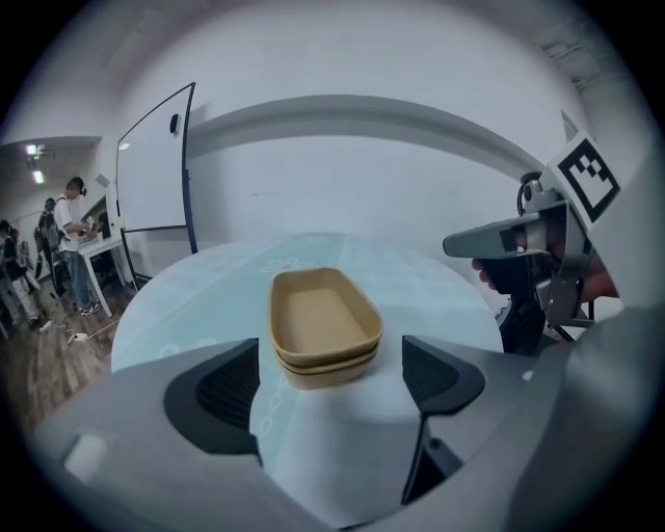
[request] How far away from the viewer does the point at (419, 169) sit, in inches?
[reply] 30.2
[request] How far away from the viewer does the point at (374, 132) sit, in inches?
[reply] 28.5
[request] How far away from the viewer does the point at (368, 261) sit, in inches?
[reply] 21.1
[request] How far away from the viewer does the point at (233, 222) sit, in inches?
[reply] 39.6
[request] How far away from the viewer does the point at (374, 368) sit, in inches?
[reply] 6.8
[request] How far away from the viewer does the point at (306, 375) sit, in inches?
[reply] 4.5
